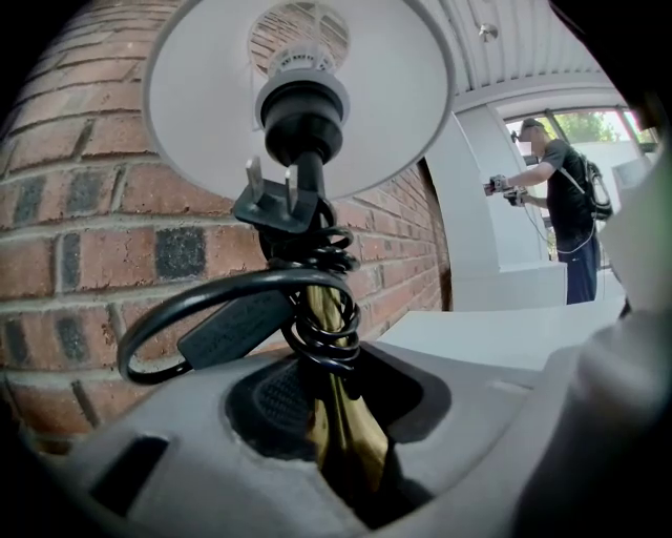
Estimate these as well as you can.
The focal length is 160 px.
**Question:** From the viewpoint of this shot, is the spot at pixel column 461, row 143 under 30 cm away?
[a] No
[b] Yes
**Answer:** [a]

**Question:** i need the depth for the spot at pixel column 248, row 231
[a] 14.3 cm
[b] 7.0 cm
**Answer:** [a]

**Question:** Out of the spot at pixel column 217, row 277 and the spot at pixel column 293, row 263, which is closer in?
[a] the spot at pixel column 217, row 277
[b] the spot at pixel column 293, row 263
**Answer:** [b]

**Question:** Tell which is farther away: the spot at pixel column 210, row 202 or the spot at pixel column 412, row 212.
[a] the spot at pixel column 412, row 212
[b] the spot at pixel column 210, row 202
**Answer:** [a]

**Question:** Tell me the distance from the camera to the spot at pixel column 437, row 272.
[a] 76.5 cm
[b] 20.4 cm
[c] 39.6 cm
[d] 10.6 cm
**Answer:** [a]

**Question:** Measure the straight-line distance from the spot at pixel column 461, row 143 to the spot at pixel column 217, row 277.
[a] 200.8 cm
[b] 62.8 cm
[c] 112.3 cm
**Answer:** [c]

